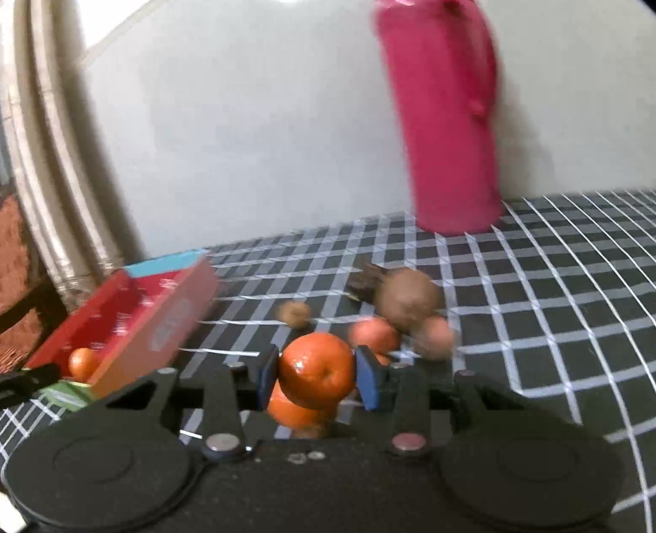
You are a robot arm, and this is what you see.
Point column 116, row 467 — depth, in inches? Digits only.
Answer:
1.5
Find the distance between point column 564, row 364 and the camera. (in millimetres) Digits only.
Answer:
171
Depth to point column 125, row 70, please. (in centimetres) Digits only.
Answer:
47.6
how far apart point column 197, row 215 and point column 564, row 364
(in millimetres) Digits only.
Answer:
645
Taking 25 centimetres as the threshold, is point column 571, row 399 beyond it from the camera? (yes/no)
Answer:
no
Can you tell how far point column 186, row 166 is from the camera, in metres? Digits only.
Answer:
0.563
